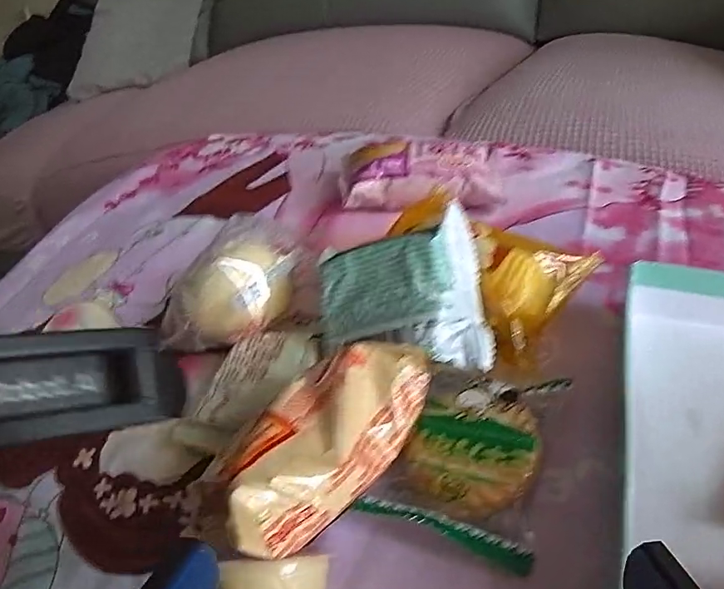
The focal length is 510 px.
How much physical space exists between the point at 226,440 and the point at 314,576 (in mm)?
79

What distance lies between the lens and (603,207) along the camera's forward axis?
0.301 meters

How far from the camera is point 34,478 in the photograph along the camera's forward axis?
8.55 inches

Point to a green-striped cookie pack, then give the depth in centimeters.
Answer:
(475, 454), 16.6 centimeters

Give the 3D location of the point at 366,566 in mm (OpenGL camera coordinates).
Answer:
(0, -93, -159)

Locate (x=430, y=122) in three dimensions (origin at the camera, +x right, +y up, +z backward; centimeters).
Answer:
(7.0, 19.0, -53.5)

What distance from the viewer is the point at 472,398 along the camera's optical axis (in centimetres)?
18.5

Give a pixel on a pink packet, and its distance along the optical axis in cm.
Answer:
[379, 171], 31.4 cm

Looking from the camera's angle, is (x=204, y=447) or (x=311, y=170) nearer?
(x=204, y=447)

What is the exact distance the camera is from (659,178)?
32.6 cm

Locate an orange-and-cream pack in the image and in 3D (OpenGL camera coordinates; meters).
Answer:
(325, 458), at (-0.011, -0.049, -0.147)

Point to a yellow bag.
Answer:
(533,292)

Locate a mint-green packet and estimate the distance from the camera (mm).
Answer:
[400,296], 198 mm

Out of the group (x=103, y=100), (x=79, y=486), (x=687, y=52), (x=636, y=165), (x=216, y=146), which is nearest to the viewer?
(x=79, y=486)

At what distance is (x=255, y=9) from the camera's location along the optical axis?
1052mm

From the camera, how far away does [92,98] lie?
1.081m

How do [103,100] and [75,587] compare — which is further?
[103,100]

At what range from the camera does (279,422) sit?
156 millimetres

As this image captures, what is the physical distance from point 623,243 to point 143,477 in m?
0.282

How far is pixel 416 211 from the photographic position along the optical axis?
0.239 m

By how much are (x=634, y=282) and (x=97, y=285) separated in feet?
1.064

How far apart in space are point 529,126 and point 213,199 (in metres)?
0.286
